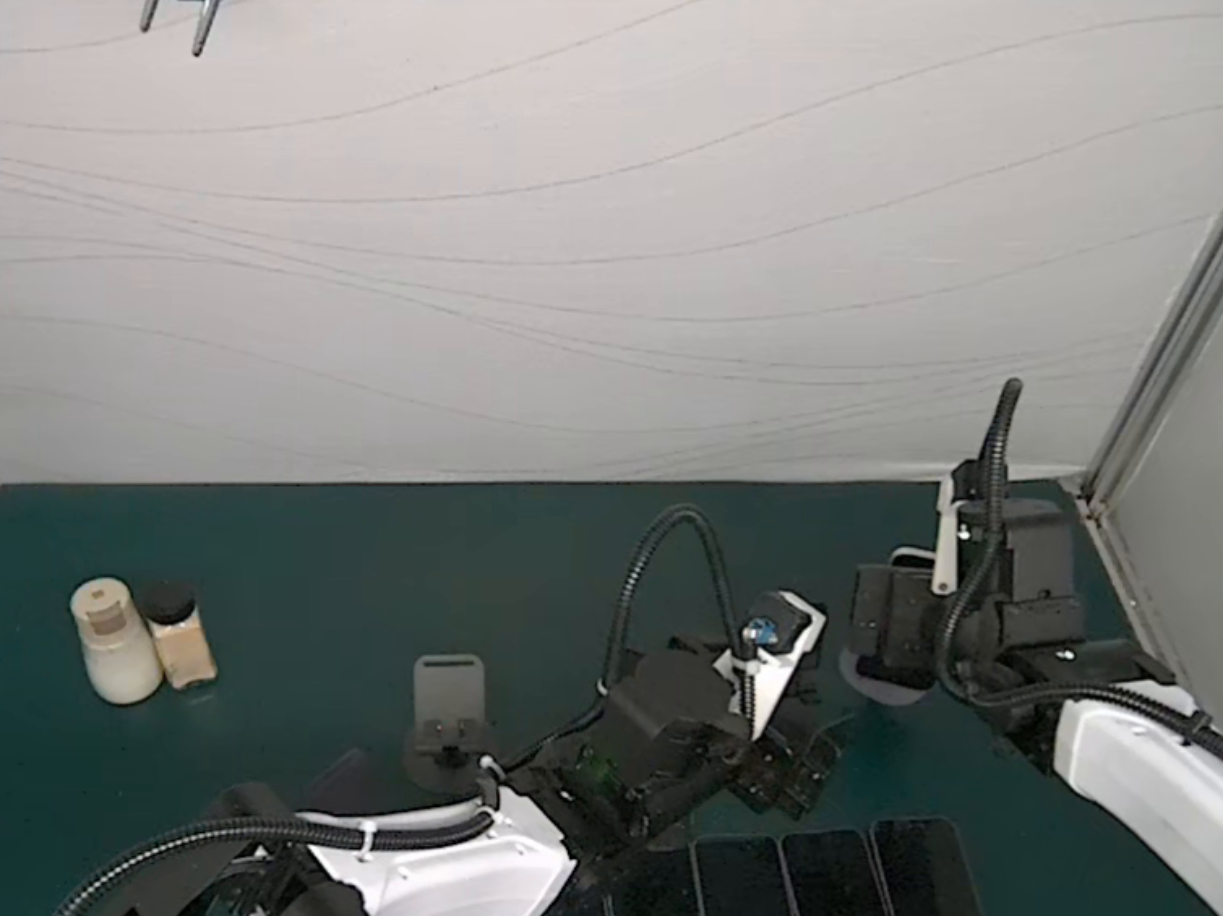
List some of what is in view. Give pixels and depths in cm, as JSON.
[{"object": "phone with cracked screen", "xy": [836, 882], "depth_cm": 95.3}, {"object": "small brown bottle", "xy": [175, 621], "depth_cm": 101.0}, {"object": "cream plastic bottle", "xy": [124, 665], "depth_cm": 105.3}, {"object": "black folding phone stand", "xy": [647, 697], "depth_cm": 67.6}]
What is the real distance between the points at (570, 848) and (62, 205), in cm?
73.2
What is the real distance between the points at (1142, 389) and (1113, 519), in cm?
17.3
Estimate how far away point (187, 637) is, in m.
1.033
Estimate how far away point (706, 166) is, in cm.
97.6
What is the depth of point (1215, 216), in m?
1.045
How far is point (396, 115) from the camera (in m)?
0.944
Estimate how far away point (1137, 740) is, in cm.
59.3
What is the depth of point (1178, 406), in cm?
116.4
